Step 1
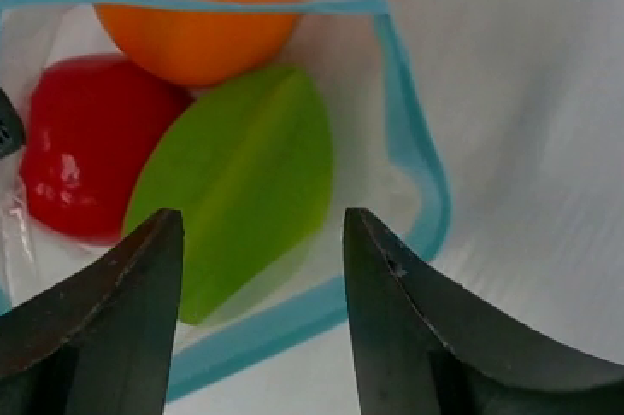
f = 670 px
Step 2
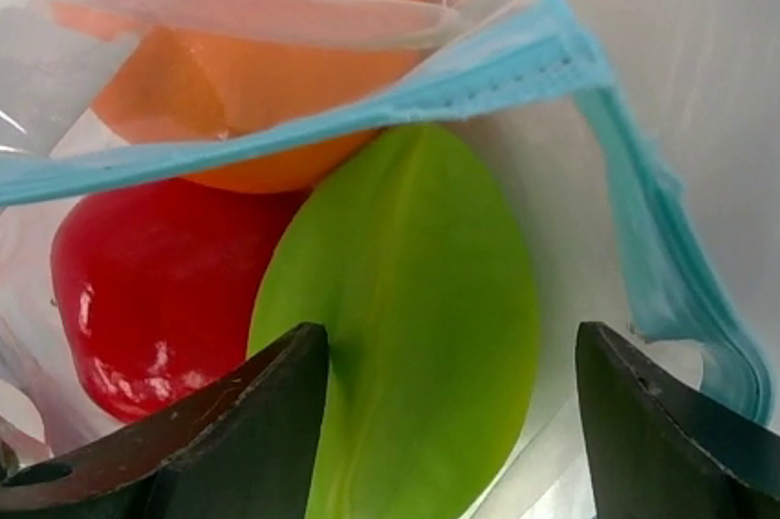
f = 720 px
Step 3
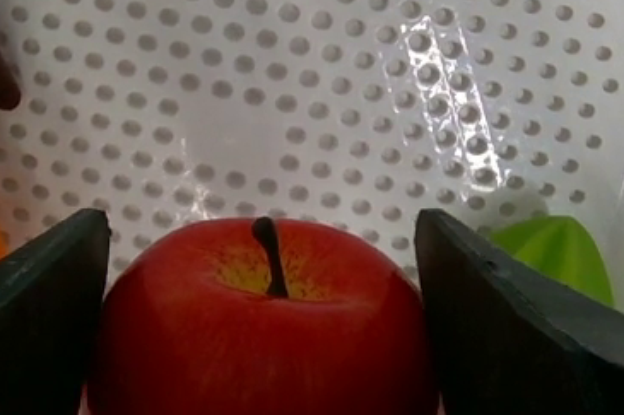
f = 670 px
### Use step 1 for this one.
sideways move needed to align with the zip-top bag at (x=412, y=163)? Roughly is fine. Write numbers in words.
Right by two inches

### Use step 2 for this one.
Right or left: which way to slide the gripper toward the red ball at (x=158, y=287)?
Left

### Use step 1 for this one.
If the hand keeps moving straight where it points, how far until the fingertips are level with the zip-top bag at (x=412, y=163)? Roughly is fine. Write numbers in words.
Three inches

